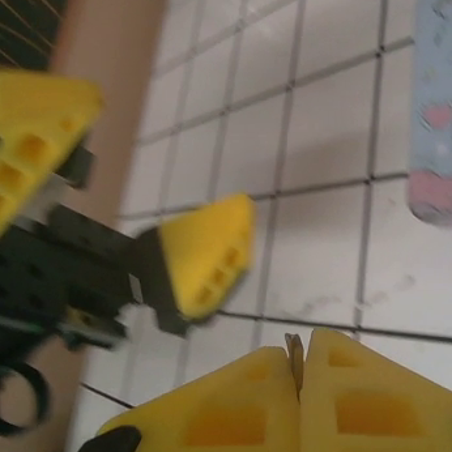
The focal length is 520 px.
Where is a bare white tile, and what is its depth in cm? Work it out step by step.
Pixel: (315, 258)
Edges: (308, 320), (319, 193)
Size in pixels = √((319 - 308)² + (320 - 193)²) = 127 px
Physical size ≈ 9.3 cm
Depth = focal length × physical size / size in pixels = 520 × 9.3 / 127 = 38.1 cm
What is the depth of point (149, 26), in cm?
77.2
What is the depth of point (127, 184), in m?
0.667
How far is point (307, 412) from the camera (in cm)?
6.6
